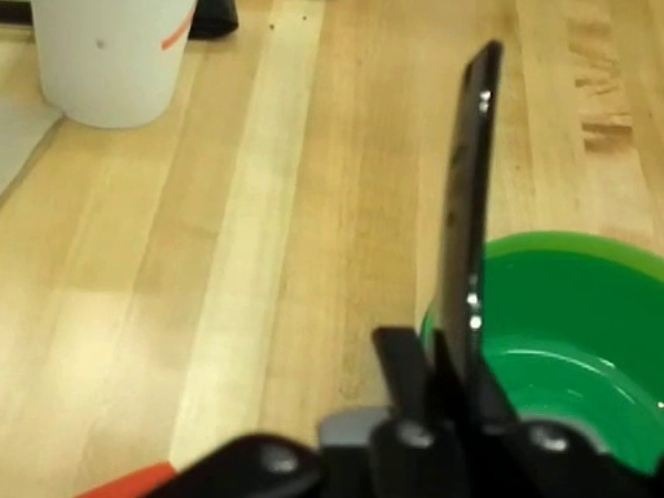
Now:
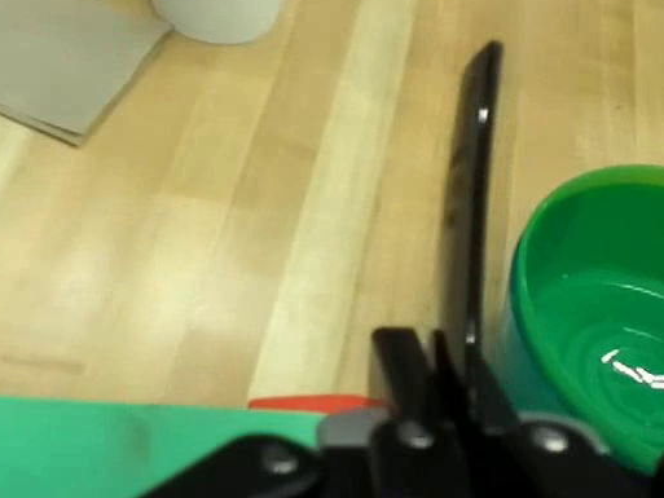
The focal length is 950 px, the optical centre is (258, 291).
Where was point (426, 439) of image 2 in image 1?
on the gripper
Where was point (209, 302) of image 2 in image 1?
[113, 400]
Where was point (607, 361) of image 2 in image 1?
hidden
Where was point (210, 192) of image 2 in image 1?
[110, 283]
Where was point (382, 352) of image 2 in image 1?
on the gripper
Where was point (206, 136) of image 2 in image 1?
[103, 225]
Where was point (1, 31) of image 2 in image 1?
out of view
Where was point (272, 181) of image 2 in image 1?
[174, 267]
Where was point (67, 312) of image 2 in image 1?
out of view
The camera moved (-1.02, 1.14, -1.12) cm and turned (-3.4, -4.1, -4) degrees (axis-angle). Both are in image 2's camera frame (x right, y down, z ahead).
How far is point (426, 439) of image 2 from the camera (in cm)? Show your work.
Match in image 1: it moves with the camera, so can't triangulate
Depth by eye ≈ 12.6 cm
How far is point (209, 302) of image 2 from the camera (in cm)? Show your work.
Match in image 1: (113, 400)
Lens distortion: small
With the camera's turn undone = (113, 400) rotated by (3.4, 4.1, 4) degrees = (177, 335)
Disparity in y = 335 - 302 = 33 px
Pixels from centre = 335 - 291 = 44 px
Depth = (focal length × move down - pixels from centre × move ahead) / disparity = (950 × 1.14 - 44 × (-1.12)) / 33 = (1083 - (-49.28)) / 33 = 1132.28 / 33 = 34.3 cm
